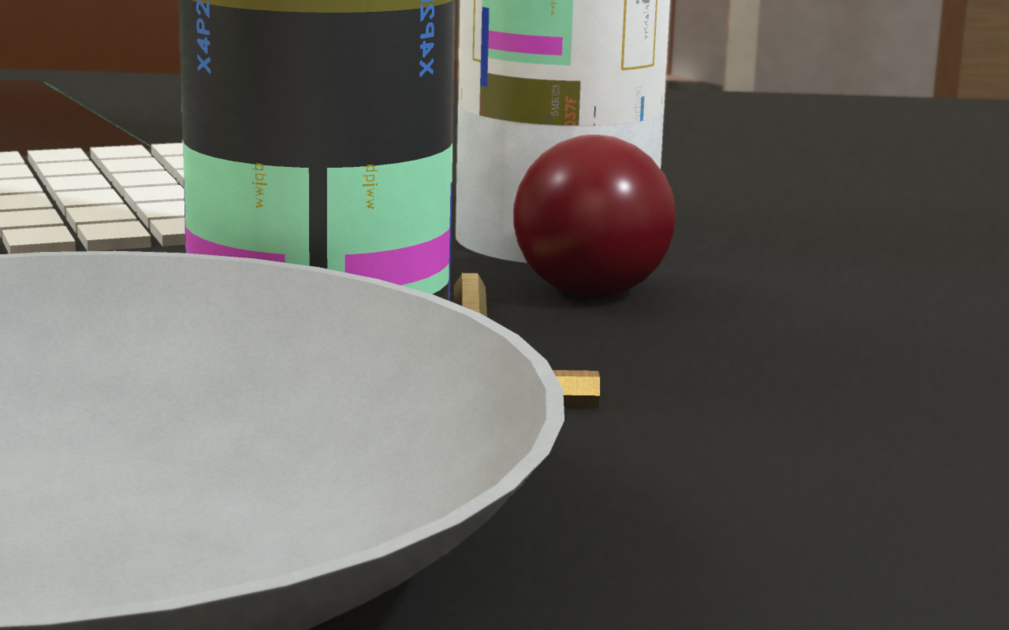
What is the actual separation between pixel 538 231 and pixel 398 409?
0.123 metres

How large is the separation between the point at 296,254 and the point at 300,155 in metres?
0.022

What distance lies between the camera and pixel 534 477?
35.4 cm

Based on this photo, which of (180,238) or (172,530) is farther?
(180,238)

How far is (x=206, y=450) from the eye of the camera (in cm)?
35.2

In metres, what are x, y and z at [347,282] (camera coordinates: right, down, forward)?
(-0.033, -0.007, 0.371)

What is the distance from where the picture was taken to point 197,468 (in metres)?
0.343

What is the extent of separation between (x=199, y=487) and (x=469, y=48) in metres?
0.205

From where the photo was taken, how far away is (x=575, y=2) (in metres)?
0.483

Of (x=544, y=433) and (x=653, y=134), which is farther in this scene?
(x=653, y=134)

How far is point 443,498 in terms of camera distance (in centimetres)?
30.7

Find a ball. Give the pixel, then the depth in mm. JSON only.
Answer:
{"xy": [593, 216], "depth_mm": 450}

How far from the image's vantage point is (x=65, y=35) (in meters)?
3.844

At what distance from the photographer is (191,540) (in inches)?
12.28

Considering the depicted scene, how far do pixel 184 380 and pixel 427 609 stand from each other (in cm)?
9.5

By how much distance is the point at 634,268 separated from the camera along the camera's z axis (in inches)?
18.08

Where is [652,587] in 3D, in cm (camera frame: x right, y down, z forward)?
(2.6, 4.7, 30.8)
